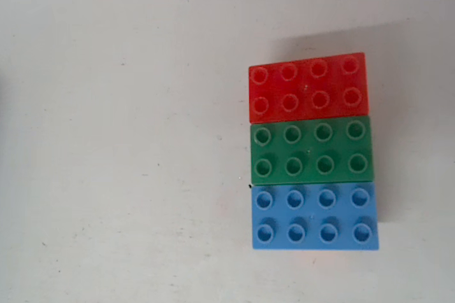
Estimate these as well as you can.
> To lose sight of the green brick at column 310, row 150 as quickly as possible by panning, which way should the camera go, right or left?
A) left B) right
A) left
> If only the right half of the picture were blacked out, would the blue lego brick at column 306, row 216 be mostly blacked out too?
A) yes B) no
A) yes
